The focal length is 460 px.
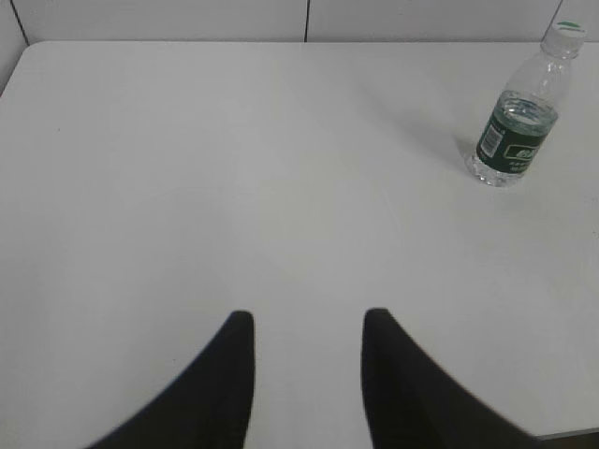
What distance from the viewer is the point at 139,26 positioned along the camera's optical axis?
0.636 metres

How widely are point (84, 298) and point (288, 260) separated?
0.172 metres

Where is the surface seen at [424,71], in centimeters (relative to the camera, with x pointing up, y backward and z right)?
(19.1, -64.2, 17.3)

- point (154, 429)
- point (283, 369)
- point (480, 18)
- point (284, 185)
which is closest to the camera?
point (154, 429)

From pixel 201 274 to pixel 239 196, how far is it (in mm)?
97

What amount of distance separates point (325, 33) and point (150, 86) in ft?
0.873

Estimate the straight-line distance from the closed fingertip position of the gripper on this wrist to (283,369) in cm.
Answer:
24.7

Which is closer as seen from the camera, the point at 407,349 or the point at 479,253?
the point at 407,349

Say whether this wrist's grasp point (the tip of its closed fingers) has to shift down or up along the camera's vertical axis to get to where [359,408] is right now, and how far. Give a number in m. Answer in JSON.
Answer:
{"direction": "down", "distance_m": 0.108}

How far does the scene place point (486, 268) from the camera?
423 mm

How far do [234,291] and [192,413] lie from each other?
323 mm

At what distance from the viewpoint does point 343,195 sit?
475mm

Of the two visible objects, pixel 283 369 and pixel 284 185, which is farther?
pixel 284 185

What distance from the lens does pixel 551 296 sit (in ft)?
1.335

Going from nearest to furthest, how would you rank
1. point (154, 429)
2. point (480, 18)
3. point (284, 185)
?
point (154, 429) → point (284, 185) → point (480, 18)

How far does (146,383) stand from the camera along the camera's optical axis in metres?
0.338

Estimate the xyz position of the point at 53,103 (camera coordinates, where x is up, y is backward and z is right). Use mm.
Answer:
(125, -548, -290)

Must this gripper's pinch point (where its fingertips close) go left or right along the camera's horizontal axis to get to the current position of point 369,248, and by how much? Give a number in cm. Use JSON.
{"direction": "right", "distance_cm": 6.3}

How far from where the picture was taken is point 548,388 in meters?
0.351

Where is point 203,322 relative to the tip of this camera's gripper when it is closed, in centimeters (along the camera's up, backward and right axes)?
(-5.6, -25.3, -8.0)

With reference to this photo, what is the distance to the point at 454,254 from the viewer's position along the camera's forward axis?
431mm

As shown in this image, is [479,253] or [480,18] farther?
[480,18]

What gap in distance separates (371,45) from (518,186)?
0.312 m

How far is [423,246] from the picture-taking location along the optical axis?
436 mm

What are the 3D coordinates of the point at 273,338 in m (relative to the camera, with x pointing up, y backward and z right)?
(-0.103, -0.367, -0.020)

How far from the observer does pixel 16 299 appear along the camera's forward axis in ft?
1.237

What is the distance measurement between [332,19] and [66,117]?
0.380 meters
